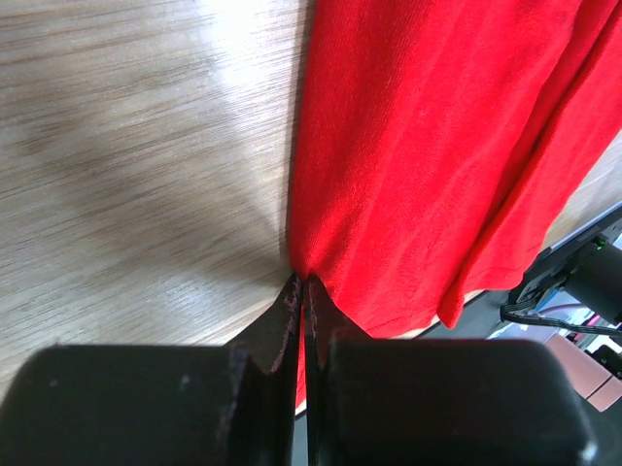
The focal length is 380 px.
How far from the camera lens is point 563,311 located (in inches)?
16.47

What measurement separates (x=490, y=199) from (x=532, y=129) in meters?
0.039

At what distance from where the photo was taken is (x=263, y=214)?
119mm

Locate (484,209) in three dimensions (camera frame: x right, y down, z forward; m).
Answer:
(0.092, -0.014, 0.202)

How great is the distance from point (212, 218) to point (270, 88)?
39 millimetres

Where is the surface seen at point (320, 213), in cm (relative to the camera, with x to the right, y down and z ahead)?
(0.3, -0.7, 12.6)

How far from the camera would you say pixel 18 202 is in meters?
0.078

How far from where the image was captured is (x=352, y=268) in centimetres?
15.7

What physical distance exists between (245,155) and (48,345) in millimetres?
75

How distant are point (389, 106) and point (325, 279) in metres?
0.067

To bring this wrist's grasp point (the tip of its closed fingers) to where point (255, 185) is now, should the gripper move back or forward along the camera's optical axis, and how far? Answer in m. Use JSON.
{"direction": "back", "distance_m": 0.039}

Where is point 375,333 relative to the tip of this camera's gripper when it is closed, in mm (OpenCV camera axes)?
(39, 37, 65)

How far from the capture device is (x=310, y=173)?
0.116 m

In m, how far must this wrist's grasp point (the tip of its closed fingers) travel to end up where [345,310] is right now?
0.035

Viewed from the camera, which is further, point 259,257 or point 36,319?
point 259,257

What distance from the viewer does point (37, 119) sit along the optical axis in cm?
7.1

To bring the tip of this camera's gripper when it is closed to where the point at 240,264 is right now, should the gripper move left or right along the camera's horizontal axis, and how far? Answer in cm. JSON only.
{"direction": "left", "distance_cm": 2.0}

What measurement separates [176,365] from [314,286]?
9.6cm

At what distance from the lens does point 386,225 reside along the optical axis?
0.511 ft

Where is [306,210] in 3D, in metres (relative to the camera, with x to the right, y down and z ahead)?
(-0.002, -0.008, 0.124)

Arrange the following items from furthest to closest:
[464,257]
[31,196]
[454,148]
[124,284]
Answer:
[464,257]
[454,148]
[124,284]
[31,196]

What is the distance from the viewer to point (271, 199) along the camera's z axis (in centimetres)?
11.7

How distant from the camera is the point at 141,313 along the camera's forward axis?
0.115 m

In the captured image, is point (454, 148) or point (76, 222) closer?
point (76, 222)

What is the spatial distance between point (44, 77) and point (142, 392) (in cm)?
6.5

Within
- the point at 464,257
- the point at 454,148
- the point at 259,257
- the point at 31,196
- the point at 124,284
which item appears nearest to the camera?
the point at 31,196

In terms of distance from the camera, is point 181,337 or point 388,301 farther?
point 388,301
